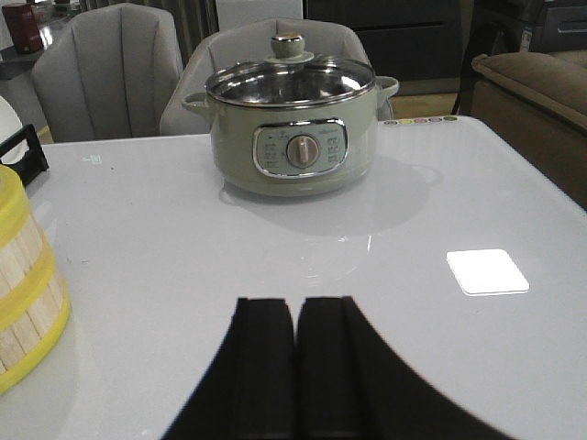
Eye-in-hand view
Can you estimate how far pixel (484, 252) is from pixel (336, 144)? I need it in m.
=> 0.214 meters
Relative to the camera, is pixel (492, 84) nearer than pixel (323, 108)? (Y/N)
=> N
Let me know the depth of pixel (336, 144). I need it in m.
=> 0.567 meters
Estimate how far from the lens pixel (551, 146) is. I need it in m.
=> 1.236 meters
Depth of pixel (381, 410) from the viewer? I need it in m.
=> 0.073 meters
